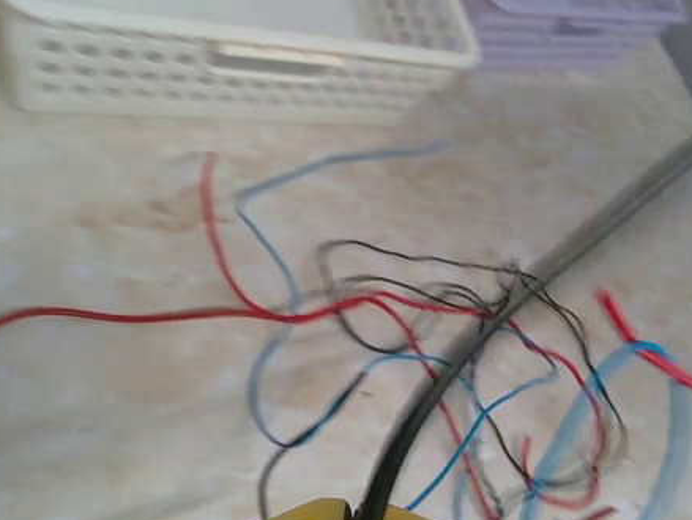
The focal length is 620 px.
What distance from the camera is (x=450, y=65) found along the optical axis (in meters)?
0.361

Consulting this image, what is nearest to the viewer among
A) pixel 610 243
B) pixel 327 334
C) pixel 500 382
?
pixel 327 334

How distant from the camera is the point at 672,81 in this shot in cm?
67.2

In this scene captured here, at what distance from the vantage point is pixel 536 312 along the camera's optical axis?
0.421 meters

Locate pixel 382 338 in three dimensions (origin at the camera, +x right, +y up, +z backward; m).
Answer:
(0.021, -0.045, -0.353)

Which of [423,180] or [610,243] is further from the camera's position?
[610,243]

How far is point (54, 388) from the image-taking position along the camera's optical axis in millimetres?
264

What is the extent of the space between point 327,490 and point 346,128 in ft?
0.758

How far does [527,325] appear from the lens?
1.349 ft

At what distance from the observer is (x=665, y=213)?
55.2 centimetres

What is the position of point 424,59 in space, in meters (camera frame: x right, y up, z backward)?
(0.043, 0.110, -0.350)

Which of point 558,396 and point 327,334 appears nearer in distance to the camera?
point 327,334

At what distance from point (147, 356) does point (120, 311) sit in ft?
0.083

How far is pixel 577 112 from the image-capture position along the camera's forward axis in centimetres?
55.5

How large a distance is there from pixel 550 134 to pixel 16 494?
0.456m

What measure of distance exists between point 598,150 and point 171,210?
0.385 m

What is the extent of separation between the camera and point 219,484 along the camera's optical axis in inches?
10.87

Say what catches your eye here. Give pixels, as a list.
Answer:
- black cable (595,229)
